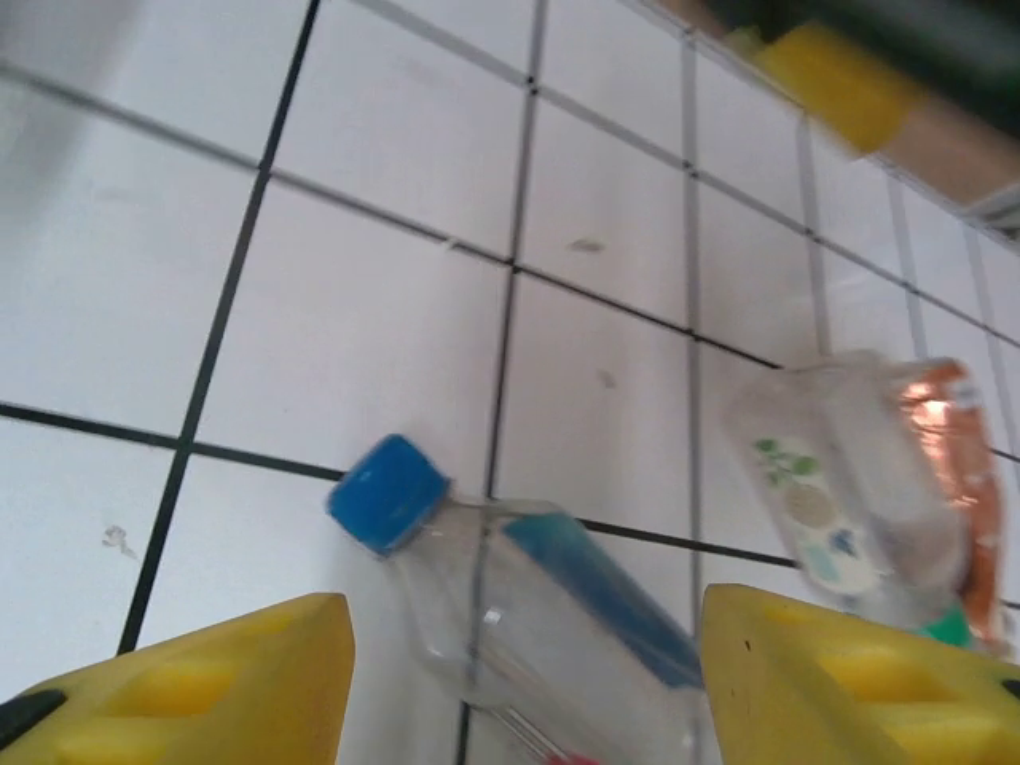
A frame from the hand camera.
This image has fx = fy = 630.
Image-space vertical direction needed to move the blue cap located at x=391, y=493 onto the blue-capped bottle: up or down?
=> down
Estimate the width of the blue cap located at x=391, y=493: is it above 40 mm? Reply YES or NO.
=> NO
